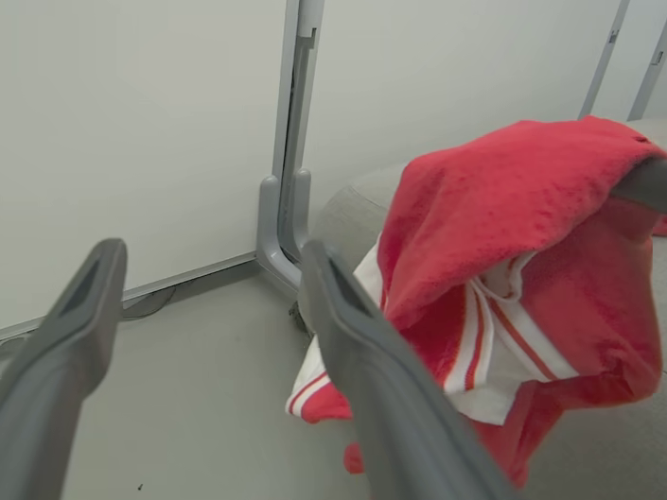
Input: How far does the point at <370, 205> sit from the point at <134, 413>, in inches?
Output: about 17.7 inches
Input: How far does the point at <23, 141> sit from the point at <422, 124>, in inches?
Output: about 32.2 inches
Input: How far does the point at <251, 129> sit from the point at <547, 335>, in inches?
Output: about 25.6 inches
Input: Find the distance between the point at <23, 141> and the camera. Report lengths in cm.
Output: about 53.1 centimeters
